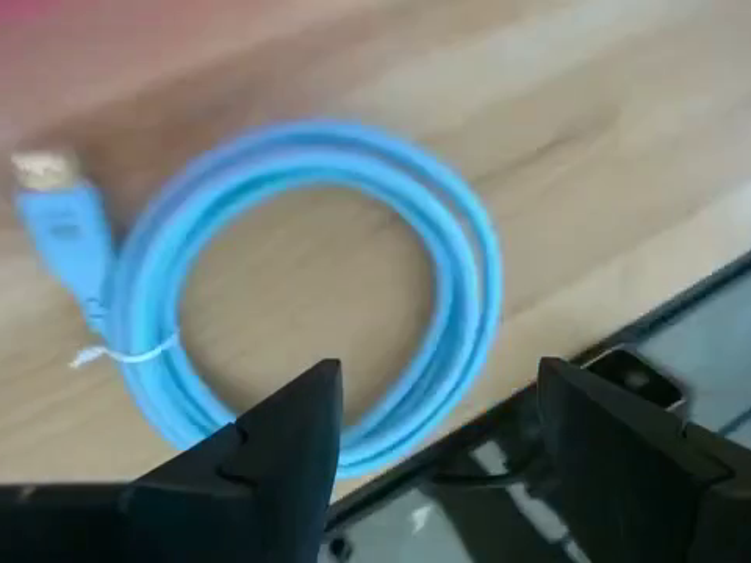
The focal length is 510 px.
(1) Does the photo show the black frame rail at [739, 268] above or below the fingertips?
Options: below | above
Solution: above
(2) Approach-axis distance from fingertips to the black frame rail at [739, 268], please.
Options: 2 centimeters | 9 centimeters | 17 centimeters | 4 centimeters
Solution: 17 centimeters
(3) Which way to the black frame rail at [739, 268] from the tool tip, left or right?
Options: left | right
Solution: right
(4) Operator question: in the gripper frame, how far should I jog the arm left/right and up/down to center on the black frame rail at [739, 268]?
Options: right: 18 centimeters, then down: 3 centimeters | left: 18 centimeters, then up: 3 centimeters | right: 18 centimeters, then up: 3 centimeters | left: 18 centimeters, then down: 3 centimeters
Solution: right: 18 centimeters, then down: 3 centimeters
